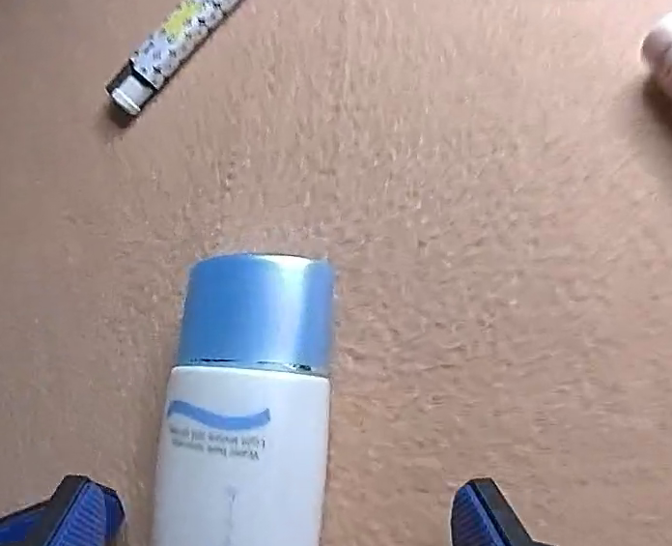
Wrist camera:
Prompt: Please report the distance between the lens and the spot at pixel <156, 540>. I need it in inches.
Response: 5.4

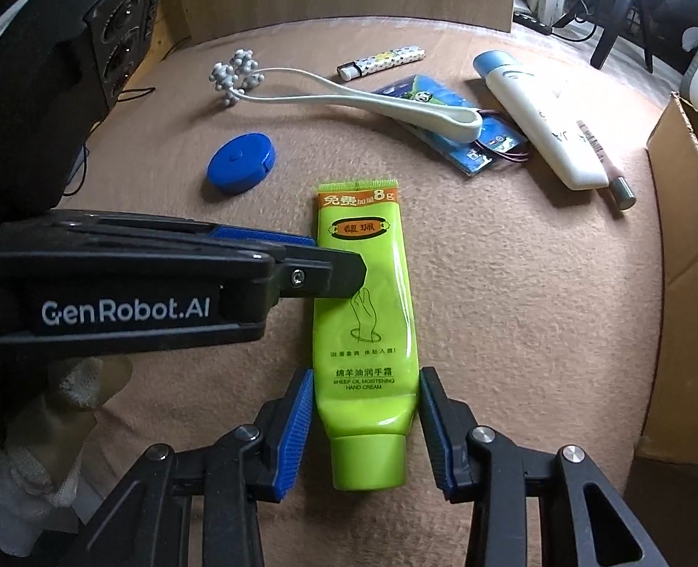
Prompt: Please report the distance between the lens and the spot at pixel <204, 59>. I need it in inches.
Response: 13.5

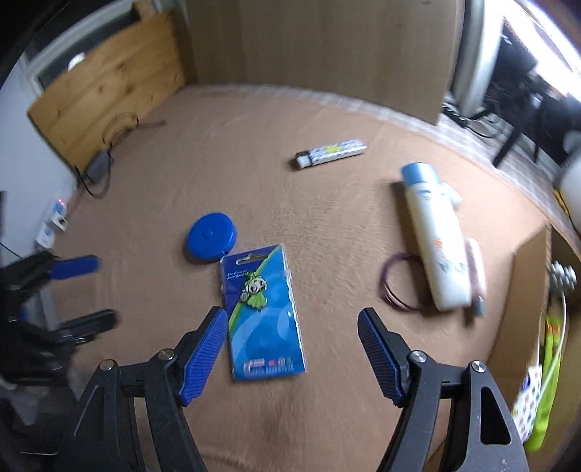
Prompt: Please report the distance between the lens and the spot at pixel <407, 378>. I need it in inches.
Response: 2.5

